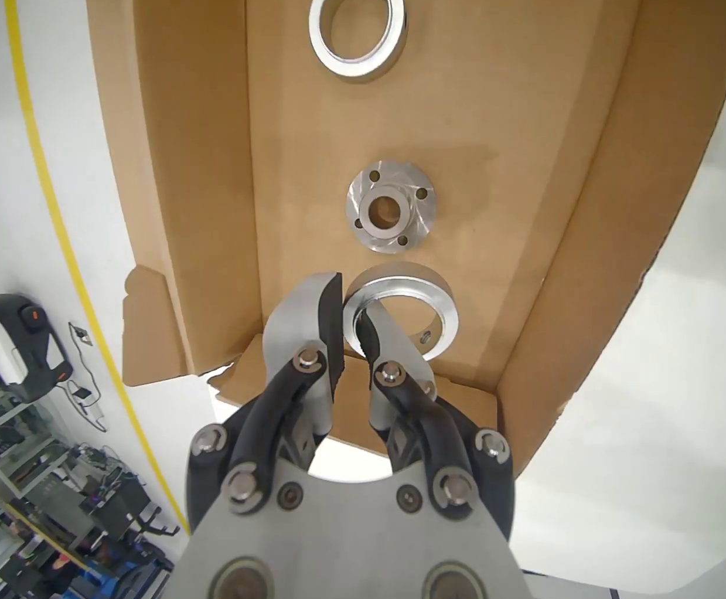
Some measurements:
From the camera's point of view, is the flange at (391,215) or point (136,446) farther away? point (136,446)
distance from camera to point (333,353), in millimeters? 101 millimeters
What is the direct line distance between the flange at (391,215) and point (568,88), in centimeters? 10.5 centimeters
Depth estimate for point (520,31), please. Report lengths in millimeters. 125 millimeters
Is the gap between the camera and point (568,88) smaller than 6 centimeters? no
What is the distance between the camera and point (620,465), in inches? 8.6 inches
